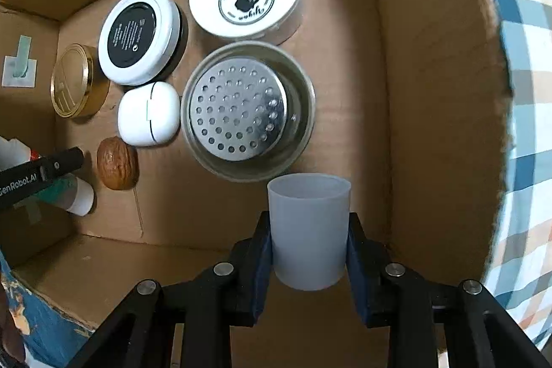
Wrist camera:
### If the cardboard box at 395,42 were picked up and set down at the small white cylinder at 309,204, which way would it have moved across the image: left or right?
left

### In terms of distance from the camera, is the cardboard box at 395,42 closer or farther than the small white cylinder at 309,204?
farther

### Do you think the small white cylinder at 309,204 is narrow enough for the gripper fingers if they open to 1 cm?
no

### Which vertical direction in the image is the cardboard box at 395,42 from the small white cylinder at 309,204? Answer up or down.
up

